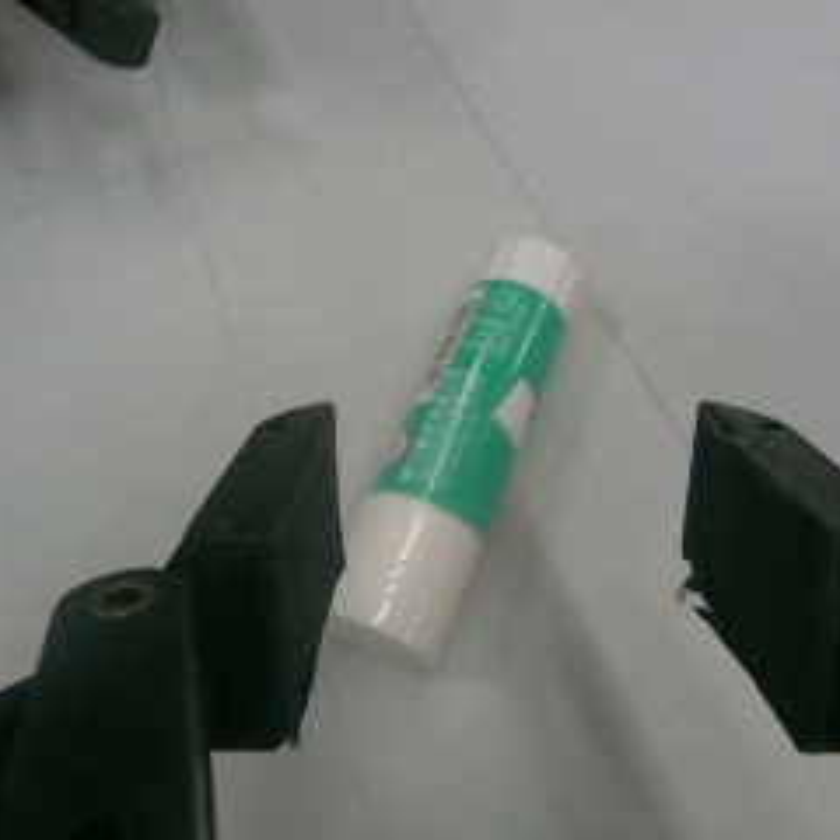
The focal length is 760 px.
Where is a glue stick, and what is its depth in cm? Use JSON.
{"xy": [414, 540], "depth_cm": 14.2}
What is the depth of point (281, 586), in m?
0.074
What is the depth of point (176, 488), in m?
0.182
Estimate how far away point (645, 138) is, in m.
0.224
